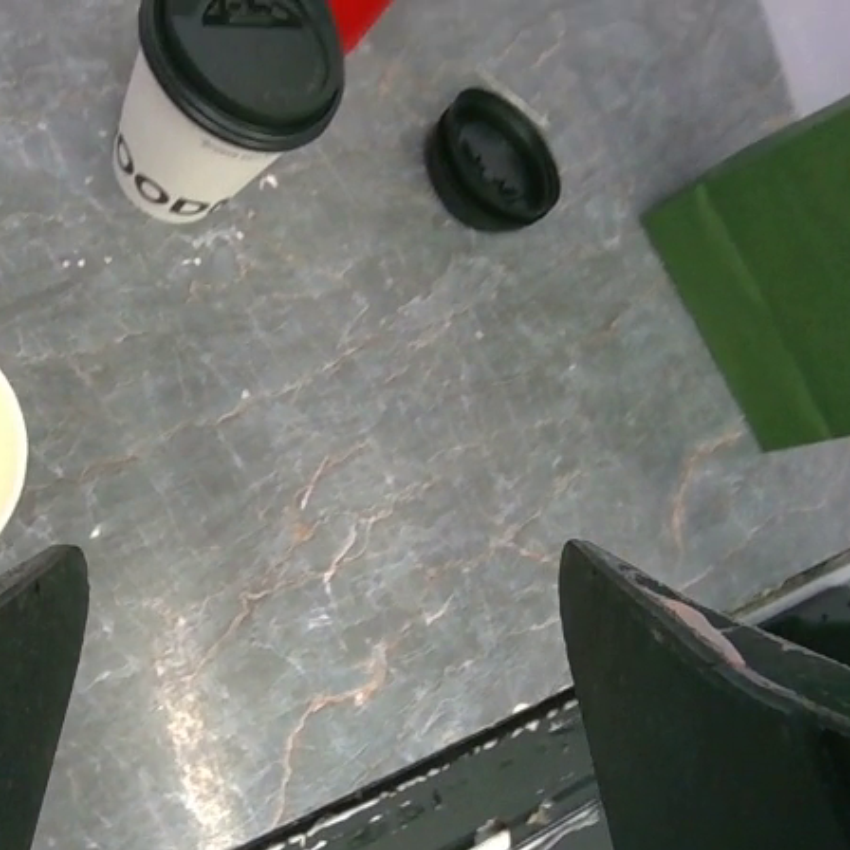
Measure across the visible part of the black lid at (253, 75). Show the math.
Physical size: about 7.9 cm
Endpoints: (156, 75), (342, 75)
Size in pixels = 342 - 156 = 186 px
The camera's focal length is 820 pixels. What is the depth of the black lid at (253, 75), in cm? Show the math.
Distance from the camera = focal length * physical size / size in pixels = 820 * 7.9 / 186 = 34.8 cm
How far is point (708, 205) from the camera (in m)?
0.574
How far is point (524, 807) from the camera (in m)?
0.466
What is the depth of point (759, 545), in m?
0.617
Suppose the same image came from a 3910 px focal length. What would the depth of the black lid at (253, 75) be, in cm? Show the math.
Distance from the camera = focal length * physical size / size in pixels = 3910 * 7.9 / 186 = 166.1 cm
